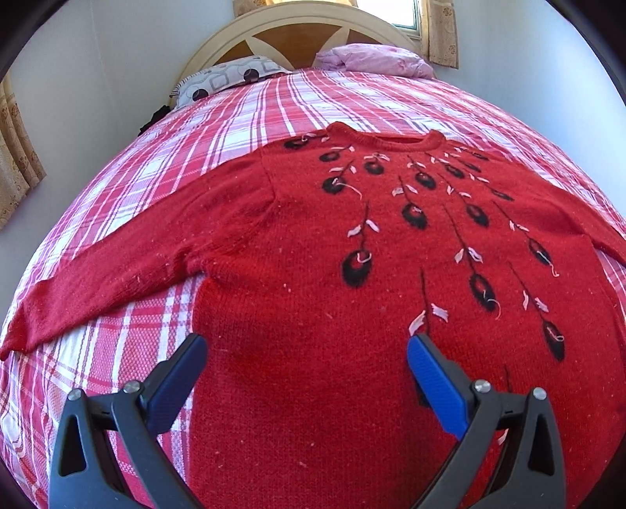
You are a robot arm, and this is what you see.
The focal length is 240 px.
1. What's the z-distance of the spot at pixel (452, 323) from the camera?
115 mm.
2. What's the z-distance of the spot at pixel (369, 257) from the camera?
150 mm.
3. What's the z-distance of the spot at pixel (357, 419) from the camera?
92 mm.
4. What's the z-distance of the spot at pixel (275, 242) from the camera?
169 mm.
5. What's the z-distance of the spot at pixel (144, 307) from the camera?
153 mm.
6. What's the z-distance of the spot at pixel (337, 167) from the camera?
228 mm.
